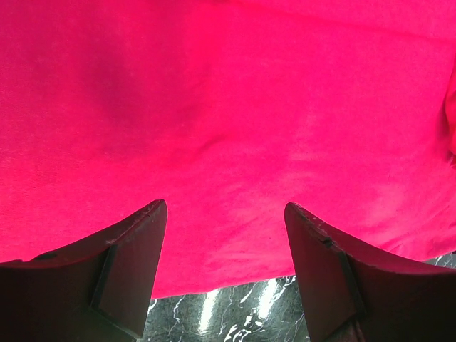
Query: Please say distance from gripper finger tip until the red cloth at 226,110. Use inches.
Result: Roughly 2.8 inches
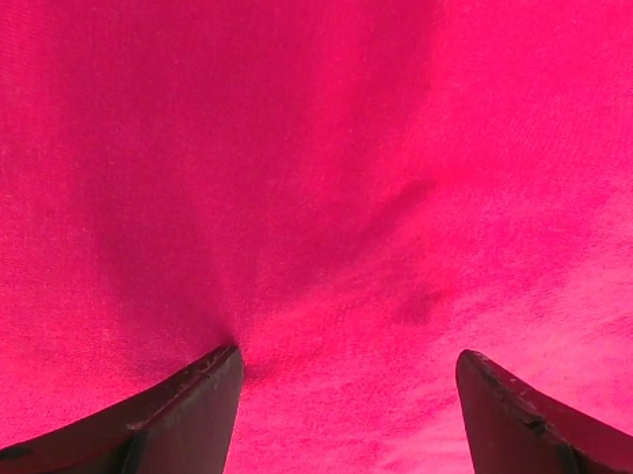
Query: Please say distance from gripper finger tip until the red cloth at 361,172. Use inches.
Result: Roughly 2.1 inches
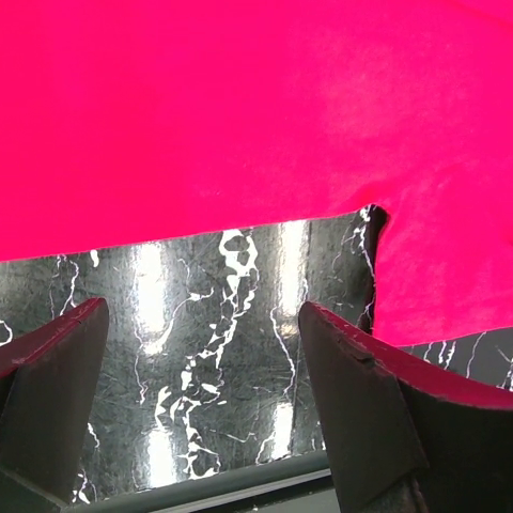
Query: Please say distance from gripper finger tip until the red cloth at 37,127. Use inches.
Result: Roughly 5.5 inches
